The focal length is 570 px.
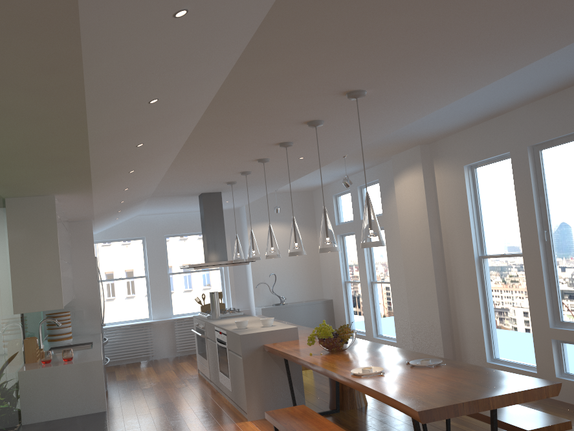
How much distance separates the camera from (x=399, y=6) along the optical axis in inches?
96.2

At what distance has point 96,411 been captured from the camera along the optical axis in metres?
4.86

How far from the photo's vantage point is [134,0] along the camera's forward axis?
171 cm

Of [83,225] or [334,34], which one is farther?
[83,225]

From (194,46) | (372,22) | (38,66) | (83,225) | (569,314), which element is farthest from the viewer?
(83,225)

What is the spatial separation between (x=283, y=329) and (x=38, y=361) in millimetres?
2306

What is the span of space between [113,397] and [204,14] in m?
6.20

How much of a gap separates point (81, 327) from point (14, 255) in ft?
8.78

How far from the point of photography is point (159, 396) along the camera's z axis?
273 inches

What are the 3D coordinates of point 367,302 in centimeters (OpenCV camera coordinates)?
(123, 133, 878)

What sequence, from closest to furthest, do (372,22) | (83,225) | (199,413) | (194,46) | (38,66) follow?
1. (38,66)
2. (194,46)
3. (372,22)
4. (199,413)
5. (83,225)

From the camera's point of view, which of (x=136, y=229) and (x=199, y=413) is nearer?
(x=199, y=413)

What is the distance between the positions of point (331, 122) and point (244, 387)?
2.71m

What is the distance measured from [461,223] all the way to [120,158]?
395cm

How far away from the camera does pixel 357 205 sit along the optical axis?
887cm

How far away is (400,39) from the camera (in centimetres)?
283

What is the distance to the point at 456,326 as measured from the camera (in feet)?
21.7

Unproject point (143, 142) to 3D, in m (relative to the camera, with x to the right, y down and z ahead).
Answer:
(-0.96, -0.49, 3.85)

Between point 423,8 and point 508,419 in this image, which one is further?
point 508,419

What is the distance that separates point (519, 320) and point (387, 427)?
6.08 ft

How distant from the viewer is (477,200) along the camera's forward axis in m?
6.28

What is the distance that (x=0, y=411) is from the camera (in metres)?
3.88

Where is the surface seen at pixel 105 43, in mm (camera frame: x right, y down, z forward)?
(-606, -576, 1922)
